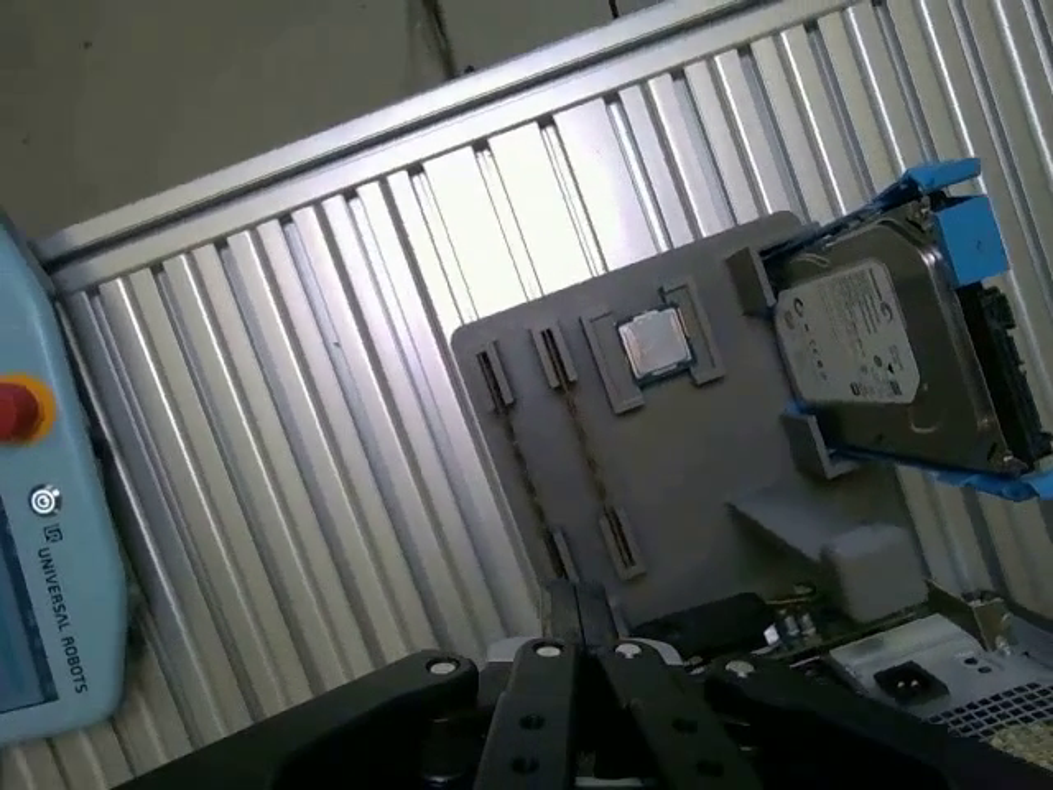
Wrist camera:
### What width must the gripper clear to close on the square silver CPU? Give it in m. Roughly is fine. Tell me briefly.
Best guess: 0.03 meters.

### What is the distance between the camera and the square silver CPU? Give it in m. Roughly is fine. Answer in a sentence.
Its depth is about 0.35 meters.

